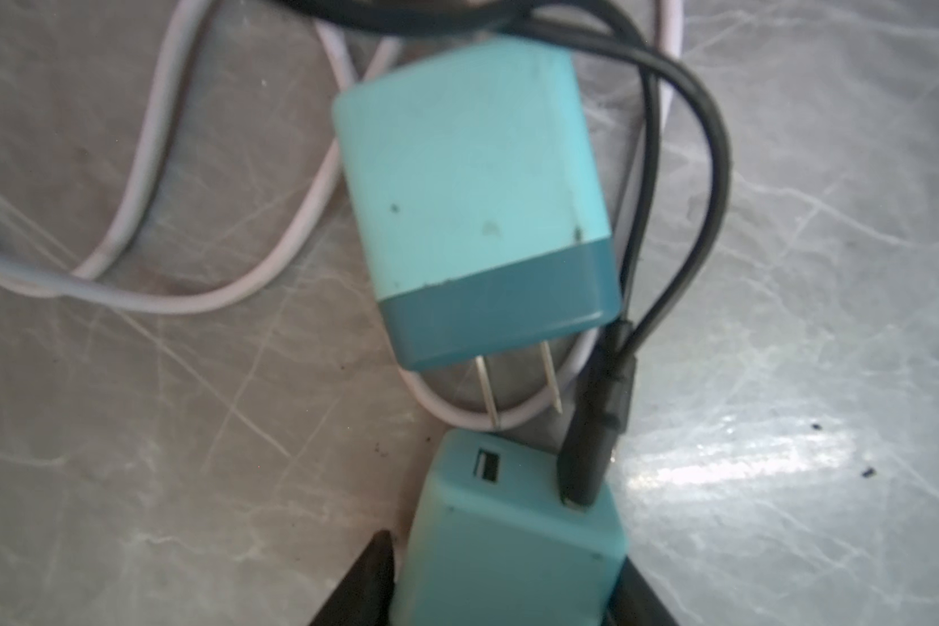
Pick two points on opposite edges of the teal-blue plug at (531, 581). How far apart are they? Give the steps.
Physical size ≈ 3.9 cm
Opposite edges: (408, 545), (606, 603)
Apparent size = √((606 - 408)² + (603 - 545)²) = 206 px
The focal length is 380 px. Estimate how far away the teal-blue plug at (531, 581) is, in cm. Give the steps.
Depth = focal length × physical size / apparent size = 380 × 3.9 / 206 = 7.2 cm
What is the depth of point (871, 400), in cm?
8.6
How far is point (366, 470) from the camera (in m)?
0.10
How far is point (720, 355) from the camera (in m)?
0.09
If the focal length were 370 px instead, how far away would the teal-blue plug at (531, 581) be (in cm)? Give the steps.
Depth = focal length × physical size / apparent size = 370 × 3.9 / 206 = 7.0 cm
